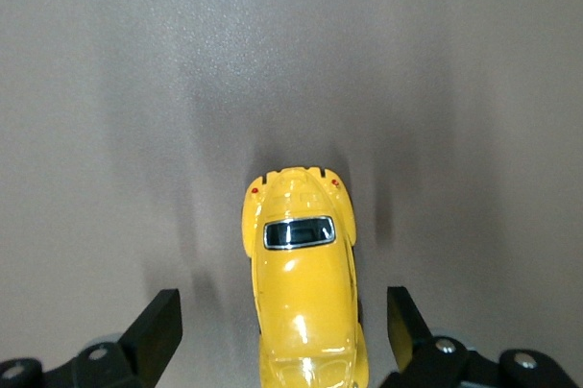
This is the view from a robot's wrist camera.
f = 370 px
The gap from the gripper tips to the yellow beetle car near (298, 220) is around 0.044 metres.
